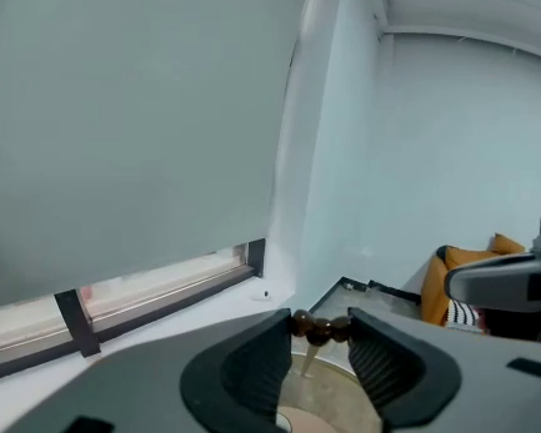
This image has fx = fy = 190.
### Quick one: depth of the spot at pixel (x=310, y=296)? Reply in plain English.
The image puts the spot at pixel (x=310, y=296) at a depth of 1218 mm.

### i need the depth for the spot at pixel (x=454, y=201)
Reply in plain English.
Judging by eye, the spot at pixel (x=454, y=201) is 1142 mm from the camera.

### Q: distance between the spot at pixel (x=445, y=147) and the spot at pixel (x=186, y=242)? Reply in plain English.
Taking depth into account, the spot at pixel (x=445, y=147) and the spot at pixel (x=186, y=242) are 1986 mm apart.

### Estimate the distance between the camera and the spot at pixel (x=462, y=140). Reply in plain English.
The camera is separated from the spot at pixel (x=462, y=140) by 1031 mm.

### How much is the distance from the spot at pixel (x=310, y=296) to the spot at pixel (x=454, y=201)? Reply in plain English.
The straight-line distance between the spot at pixel (x=310, y=296) and the spot at pixel (x=454, y=201) is 1486 mm.

